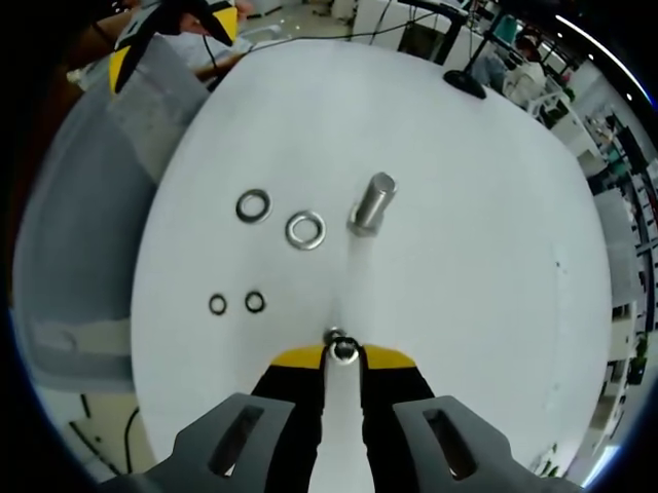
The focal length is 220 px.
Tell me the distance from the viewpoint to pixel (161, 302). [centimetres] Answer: About 15.6 centimetres.
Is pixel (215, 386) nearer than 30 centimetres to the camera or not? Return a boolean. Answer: True
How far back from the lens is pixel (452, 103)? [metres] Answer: It's roughly 0.278 metres from the lens.
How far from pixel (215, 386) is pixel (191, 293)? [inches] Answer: Somewhere around 3.4 inches.
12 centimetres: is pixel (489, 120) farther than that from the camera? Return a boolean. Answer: True
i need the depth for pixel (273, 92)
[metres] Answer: Roughly 0.238 metres from the viewpoint.
